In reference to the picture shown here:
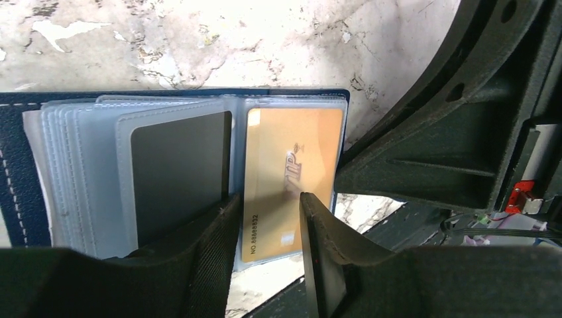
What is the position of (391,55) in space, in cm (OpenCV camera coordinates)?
(7.1, -7.0, 18.8)

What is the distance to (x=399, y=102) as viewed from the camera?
0.162 metres

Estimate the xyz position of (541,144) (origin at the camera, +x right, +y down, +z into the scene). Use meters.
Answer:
(0.109, -0.008, 0.120)

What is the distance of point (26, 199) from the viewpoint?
10.1 cm

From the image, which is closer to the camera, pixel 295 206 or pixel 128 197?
pixel 128 197

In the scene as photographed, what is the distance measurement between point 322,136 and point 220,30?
73mm

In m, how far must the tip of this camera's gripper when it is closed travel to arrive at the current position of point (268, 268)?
0.061

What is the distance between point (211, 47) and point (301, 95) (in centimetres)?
5.4

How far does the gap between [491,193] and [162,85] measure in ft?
0.518

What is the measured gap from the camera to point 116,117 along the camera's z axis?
104 mm

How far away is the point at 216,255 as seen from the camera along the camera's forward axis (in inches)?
3.63

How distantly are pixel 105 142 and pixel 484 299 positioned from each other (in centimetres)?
11.6

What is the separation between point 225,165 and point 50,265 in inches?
4.06

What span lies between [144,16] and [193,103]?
3.5 centimetres

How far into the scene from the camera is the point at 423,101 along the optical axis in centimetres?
15.0

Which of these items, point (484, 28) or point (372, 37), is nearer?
point (484, 28)

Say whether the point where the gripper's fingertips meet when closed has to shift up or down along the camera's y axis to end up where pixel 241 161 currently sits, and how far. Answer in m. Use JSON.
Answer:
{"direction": "up", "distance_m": 0.019}

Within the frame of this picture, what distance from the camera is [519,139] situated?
0.122 m

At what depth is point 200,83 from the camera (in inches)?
4.89

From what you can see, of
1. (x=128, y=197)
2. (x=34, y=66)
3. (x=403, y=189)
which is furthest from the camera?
(x=403, y=189)

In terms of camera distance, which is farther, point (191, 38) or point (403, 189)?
point (403, 189)

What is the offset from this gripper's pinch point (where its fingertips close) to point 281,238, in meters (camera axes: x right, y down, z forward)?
(0.006, 0.026, 0.018)

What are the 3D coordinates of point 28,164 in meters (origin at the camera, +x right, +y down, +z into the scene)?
(-0.088, 0.001, 0.098)

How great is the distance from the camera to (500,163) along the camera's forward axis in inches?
5.07

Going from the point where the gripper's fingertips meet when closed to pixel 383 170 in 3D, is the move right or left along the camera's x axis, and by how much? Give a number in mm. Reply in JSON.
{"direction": "right", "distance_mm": 62}

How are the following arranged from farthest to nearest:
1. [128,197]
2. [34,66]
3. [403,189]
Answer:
[403,189] > [128,197] > [34,66]

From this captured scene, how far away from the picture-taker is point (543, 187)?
12.7cm
